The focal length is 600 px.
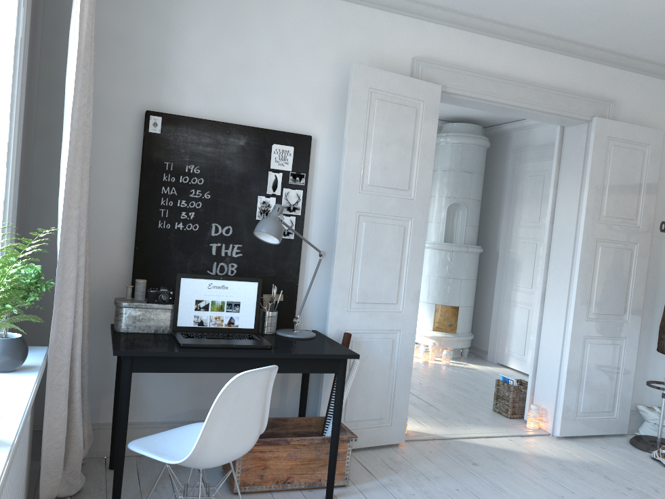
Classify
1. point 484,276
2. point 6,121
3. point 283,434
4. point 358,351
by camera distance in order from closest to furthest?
1. point 6,121
2. point 283,434
3. point 358,351
4. point 484,276

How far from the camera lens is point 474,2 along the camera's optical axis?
12.1ft

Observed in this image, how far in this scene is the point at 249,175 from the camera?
11.3 ft

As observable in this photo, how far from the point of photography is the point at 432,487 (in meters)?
3.32

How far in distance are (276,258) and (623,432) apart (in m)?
3.08

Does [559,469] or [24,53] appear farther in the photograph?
[559,469]

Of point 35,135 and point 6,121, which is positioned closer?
point 6,121

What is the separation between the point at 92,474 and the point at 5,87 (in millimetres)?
1934

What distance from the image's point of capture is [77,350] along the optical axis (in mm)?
2570

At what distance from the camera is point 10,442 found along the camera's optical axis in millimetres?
1504

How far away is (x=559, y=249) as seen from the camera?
4.55m

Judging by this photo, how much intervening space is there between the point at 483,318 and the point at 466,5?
445 centimetres

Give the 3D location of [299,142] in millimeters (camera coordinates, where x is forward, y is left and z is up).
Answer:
(3556, 196, 633)

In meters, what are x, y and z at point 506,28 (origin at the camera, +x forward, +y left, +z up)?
(3.99, -1.15, 1.46)

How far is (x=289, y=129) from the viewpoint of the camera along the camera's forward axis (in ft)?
11.8

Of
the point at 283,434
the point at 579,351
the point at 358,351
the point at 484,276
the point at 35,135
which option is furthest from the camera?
the point at 484,276

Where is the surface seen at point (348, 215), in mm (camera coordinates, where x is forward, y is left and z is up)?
(3577, -96, 203)

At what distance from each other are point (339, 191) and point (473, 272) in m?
3.85

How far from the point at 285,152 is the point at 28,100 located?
136 cm

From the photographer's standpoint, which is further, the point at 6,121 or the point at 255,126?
the point at 255,126

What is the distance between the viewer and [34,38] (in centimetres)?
281

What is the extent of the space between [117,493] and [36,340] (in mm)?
998

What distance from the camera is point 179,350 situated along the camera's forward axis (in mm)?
2703
